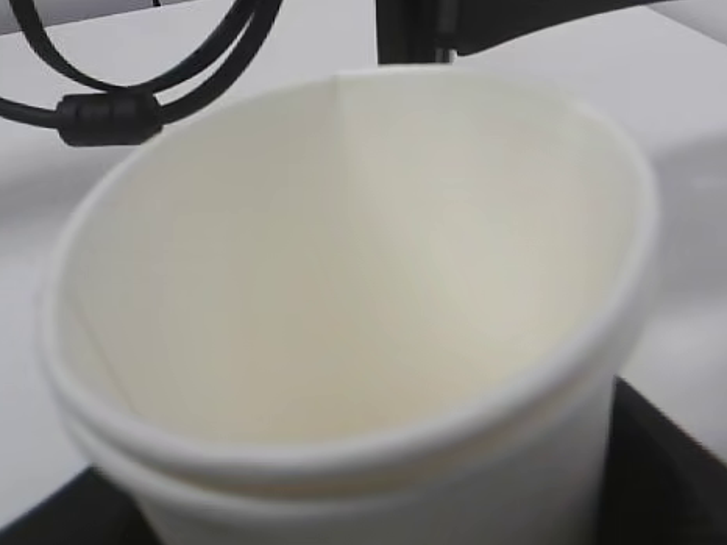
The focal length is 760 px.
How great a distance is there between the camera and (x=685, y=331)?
0.26 meters

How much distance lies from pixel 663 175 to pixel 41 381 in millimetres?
272

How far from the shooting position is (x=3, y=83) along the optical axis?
54.4cm

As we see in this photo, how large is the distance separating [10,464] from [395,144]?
203 millimetres

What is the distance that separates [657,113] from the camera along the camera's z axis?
390 mm

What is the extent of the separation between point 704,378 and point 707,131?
6.78 inches

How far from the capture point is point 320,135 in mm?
112

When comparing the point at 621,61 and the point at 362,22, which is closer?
the point at 621,61

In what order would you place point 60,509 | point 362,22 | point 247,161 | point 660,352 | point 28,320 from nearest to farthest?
point 60,509, point 247,161, point 660,352, point 28,320, point 362,22

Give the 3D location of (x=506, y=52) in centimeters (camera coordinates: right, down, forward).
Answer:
(9.0, -13.9, 47.8)

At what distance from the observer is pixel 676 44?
0.46 metres

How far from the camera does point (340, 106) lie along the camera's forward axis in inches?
4.34

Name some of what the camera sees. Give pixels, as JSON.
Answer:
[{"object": "cup", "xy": [356, 303]}]

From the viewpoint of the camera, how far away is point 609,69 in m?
0.44

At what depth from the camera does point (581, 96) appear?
16.43 inches

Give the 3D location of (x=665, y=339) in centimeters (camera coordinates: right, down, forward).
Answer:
(10.4, 2.3, 25.9)

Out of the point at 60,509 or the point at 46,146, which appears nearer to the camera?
the point at 60,509
